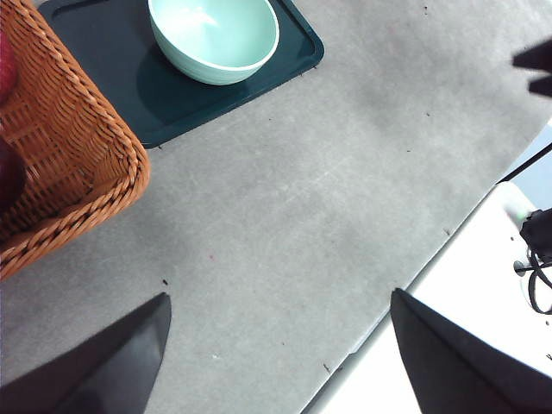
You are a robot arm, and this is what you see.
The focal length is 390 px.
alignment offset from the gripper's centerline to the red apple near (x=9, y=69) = 0.19 metres to the left and 0.07 metres up
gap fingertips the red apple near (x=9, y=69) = 0.27 metres
